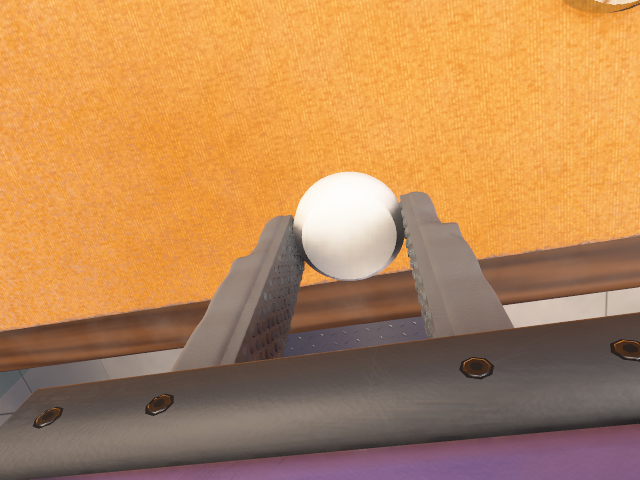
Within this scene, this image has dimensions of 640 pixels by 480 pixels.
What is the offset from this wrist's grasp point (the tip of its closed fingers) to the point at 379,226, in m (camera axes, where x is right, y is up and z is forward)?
(0.010, 0.001, -0.018)

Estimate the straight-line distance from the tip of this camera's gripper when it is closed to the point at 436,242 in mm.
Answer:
60

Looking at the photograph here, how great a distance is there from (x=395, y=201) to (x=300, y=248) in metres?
0.041

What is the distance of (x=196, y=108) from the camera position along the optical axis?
0.341 m

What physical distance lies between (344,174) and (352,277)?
40 millimetres

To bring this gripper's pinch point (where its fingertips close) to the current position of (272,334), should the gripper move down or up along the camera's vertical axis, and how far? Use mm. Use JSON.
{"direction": "down", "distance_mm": 31}

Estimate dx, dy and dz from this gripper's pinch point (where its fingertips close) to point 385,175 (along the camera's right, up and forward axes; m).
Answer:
(0.039, 0.047, 0.165)

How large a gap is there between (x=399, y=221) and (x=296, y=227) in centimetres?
4.0

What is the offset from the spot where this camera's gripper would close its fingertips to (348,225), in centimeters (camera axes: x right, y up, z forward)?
(-0.2, 0.2, -1.9)

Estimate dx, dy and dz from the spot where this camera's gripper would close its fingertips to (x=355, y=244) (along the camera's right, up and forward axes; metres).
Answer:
(0.001, -0.005, -0.016)

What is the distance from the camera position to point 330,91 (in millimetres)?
328

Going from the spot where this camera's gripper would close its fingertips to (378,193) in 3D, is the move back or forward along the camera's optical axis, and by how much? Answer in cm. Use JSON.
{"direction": "back", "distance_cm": 1.9}

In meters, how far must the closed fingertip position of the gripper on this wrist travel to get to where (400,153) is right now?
0.176

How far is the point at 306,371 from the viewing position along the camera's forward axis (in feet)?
0.239

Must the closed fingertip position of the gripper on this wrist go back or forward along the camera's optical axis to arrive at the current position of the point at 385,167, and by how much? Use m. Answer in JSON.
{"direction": "forward", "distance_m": 0.162}

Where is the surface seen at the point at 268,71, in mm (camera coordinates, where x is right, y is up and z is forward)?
(-38, 123, 326)

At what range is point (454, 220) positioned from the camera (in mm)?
360

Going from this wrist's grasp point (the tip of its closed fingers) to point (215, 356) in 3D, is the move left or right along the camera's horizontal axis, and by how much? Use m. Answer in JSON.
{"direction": "left", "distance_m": 0.036}

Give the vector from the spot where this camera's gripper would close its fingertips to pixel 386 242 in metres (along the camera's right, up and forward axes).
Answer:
(0.013, -0.005, -0.015)

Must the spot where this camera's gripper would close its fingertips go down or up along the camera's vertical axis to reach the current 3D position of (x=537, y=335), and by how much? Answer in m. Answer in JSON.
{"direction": "down", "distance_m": 0.018}
